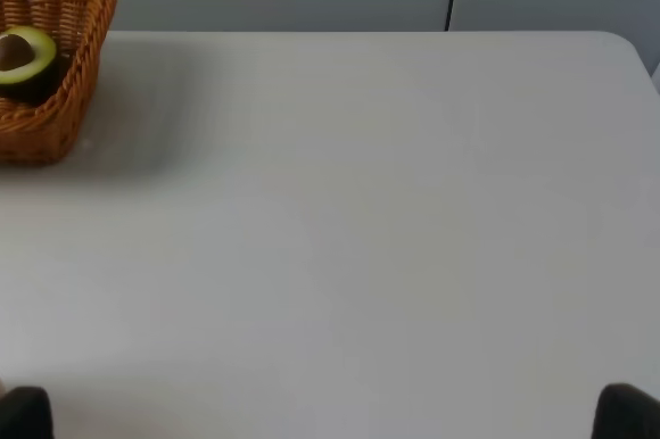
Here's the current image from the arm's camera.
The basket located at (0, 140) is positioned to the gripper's left.
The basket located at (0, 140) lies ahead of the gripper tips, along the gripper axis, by 37.7 centimetres.
